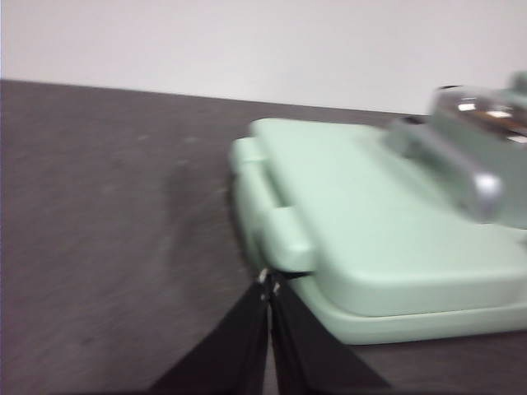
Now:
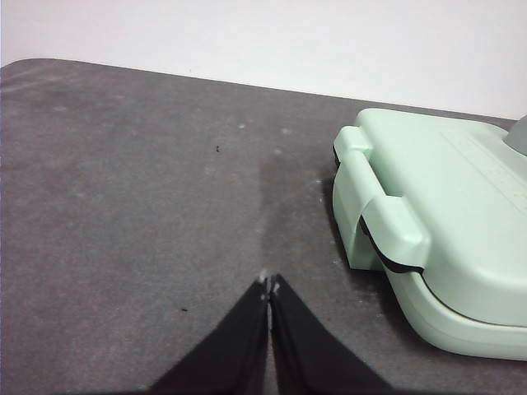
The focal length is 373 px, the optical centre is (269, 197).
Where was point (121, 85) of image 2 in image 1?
[4, 99]
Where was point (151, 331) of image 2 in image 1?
[53, 369]
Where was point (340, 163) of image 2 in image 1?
[236, 175]
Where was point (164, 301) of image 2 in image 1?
[65, 336]
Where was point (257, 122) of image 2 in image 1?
[160, 132]
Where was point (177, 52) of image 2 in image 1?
[66, 59]
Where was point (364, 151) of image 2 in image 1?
[258, 163]
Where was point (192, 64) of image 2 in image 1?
[85, 72]
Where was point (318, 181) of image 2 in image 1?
[224, 190]
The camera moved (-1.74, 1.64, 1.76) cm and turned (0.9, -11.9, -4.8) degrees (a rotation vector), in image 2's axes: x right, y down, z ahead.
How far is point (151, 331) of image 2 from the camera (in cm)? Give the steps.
Match in image 1: (53, 369)
Lens distortion: small
With the camera's turn undone = (53, 369) rotated by (-0.9, 11.9, 4.8) degrees = (133, 346)
Shift in x = 133 − 151 = -18 px
Pixels from centre = 133 − 269 = -136 px
Depth = (focal length × move right − pixels from centre × move ahead) ÷ shift = (373 × (-1.74) − (-136) × 1.76) ÷ (-18) = (-649.02 − (-239.36)) ÷ (-18) = -409.66 ÷ (-18) = 22.8 cm
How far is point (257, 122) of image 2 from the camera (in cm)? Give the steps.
Match in image 1: (160, 132)
Lens distortion: small
With the camera's turn undone = (160, 132) rotated by (-0.9, 11.9, 4.8) degrees = (246, 135)
Shift in y = 135 − 122 = 13 px
Pixels from centre = 135 − 197 = -62 px
Depth = (focal length × move down − pixels from centre × move ahead) ÷ shift = (373 × 1.64 − (-62) × 1.76) ÷ 13 = (611.72 − (-109.12)) ÷ 13 = 720.84 ÷ 13 = 55.4 cm
